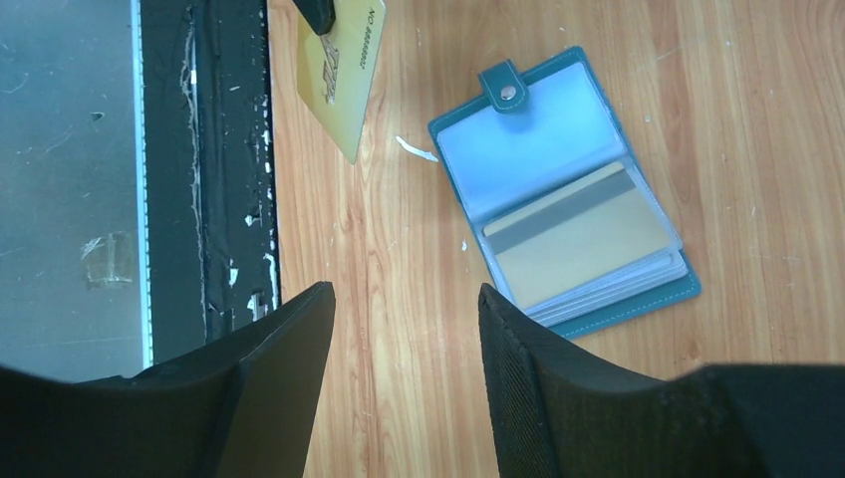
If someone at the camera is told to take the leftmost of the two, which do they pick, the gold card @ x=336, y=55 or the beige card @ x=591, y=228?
the gold card
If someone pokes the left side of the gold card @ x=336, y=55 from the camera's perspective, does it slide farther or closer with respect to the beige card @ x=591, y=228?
closer
